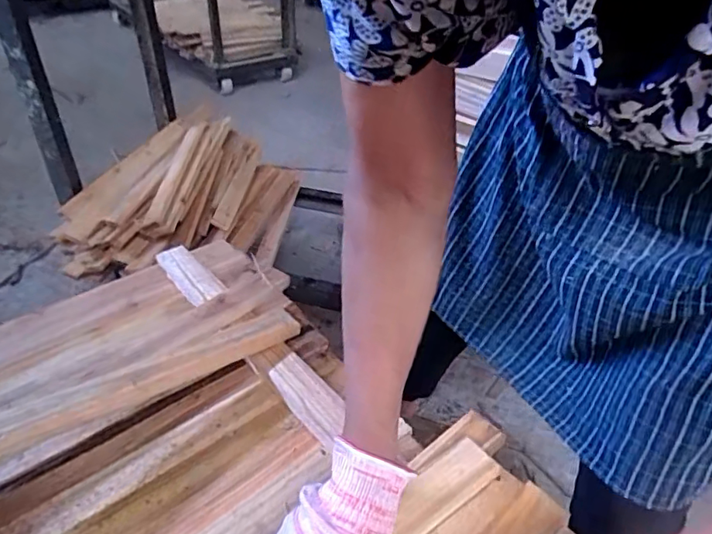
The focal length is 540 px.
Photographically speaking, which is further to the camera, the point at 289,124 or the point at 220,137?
the point at 289,124

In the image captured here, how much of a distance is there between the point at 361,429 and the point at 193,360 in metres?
0.258

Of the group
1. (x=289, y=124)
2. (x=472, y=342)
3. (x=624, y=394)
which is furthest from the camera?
(x=289, y=124)

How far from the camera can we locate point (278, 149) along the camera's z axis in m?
2.427

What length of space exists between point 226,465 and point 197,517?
57 millimetres

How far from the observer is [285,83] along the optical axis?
253.1 cm

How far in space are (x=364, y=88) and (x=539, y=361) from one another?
46.3cm

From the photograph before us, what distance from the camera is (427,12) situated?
0.271 metres

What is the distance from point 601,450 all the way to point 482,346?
0.204m

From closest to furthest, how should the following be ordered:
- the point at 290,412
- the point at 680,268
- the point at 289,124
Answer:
the point at 680,268, the point at 290,412, the point at 289,124

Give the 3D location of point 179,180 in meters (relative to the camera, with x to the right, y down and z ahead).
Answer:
(-0.398, -0.194, 1.214)

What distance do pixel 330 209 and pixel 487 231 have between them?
1.029 metres

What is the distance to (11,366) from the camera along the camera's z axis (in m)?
0.647

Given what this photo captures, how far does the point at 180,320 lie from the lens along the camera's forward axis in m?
0.676

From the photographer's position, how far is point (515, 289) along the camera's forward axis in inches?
26.34

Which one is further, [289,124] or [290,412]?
[289,124]

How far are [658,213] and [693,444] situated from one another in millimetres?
209

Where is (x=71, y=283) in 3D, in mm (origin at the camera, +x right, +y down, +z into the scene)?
(-728, 43, 1382)

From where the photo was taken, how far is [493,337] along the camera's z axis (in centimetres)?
70.7

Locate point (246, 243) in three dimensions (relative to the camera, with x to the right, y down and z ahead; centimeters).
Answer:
(-24.7, -5.3, 121.7)

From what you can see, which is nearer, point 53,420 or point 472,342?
point 53,420

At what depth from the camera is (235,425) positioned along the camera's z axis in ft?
1.949

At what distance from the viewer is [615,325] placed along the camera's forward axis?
0.523 meters
